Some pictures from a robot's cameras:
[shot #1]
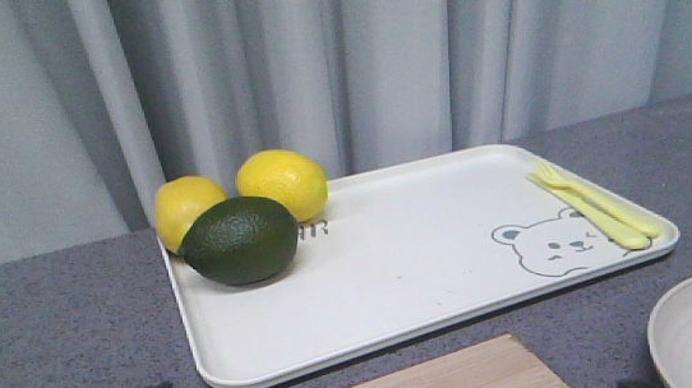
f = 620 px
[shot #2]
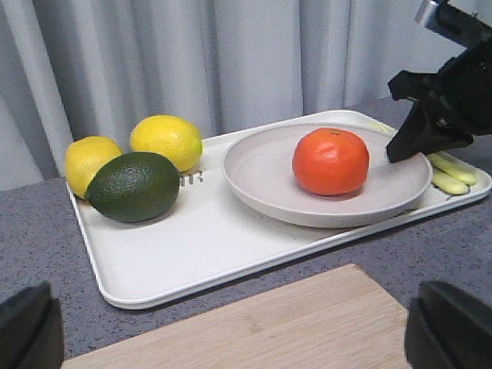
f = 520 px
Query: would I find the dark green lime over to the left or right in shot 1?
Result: left
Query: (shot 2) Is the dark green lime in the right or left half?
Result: left
